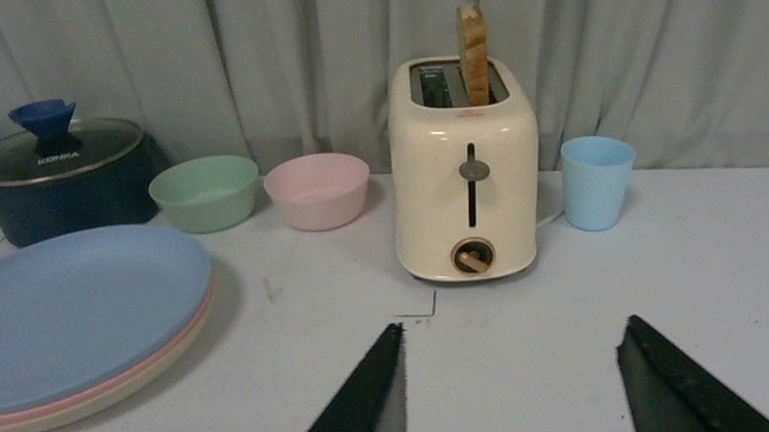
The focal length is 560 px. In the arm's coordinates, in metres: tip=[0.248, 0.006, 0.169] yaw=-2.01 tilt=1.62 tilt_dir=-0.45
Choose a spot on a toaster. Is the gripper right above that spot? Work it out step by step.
Toaster: pixel (465, 160)
Spot straight below the gripper: below the image
Error right in the image ≈ 0.008 m
Error up in the image ≈ 0.338 m
Image right, in the arm's axes = (cos(yaw), sin(yaw)) = (cos(-2.01), sin(-2.01)) = (-0.425, -0.905)
Image up, in the arm's axes = (-sin(yaw), cos(yaw)) = (0.905, -0.425)
Move = error right × image right + error up × image up = 0.008 × (-0.425, -0.905) + 0.338 × (0.905, -0.425) = (0.302, -0.151) m
Goal = tip + move = (0.248, 0.006) + (0.302, -0.151) = (0.550, -0.145) m
Length of the move = √(0.302² + (-0.151)²) = 0.338 m
Lined up (within 0.02 m)? 0.338 ≥ 0.02, so no
